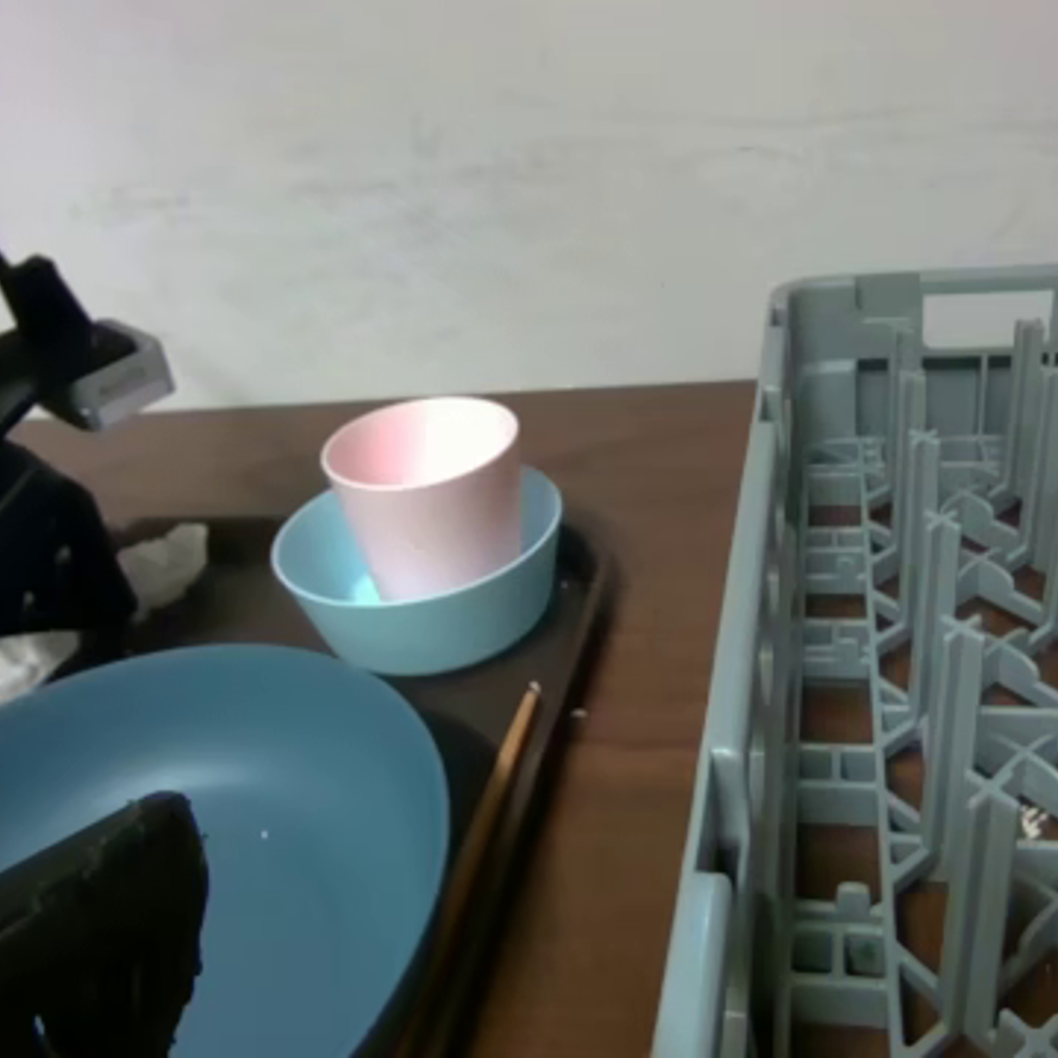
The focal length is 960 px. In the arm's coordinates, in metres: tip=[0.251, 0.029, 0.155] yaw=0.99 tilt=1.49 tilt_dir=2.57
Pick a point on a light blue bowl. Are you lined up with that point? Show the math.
Light blue bowl: pixel (415, 636)
Spot straight below the gripper: below the image
Error right in the image: about -0.108 m
Error up in the image: about 0.226 m
Image right, in the arm's axes = (cos(yaw), sin(yaw)) = (cos(0.99), sin(0.99)) = (0.549, 0.836)
Image up, in the arm's axes = (-sin(yaw), cos(yaw)) = (-0.836, 0.549)
Move = error right * image right + error up * image up = -0.108 * (0.549, 0.836) + 0.226 * (-0.836, 0.549) = (-0.248, 0.034) m
Target = tip + move = (0.251, 0.029) + (-0.248, 0.034) = (0.003, 0.063) m
Length of the move = sqrt((-0.248)^2 + 0.034^2) = 0.250 m
Lined up (within 0.02 m)? 0.250 >= 0.02, so no
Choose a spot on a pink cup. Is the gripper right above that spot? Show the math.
Pink cup: pixel (456, 486)
Spot straight below the gripper: below the image
Error right in the image: about -0.081 m
Error up in the image: about 0.239 m
Image right, in the arm's axes = (cos(yaw), sin(yaw)) = (cos(0.99), sin(0.99)) = (0.549, 0.836)
Image up, in the arm's axes = (-sin(yaw), cos(yaw)) = (-0.836, 0.549)
Move = error right * image right + error up * image up = -0.081 * (0.549, 0.836) + 0.239 * (-0.836, 0.549) = (-0.244, 0.063) m
Target = tip + move = (0.251, 0.029) + (-0.244, 0.063) = (0.007, 0.092) m
Length of the move = sqrt((-0.244)^2 + 0.063^2) = 0.252 m
Lined up (within 0.02 m)? 0.252 >= 0.02, so no
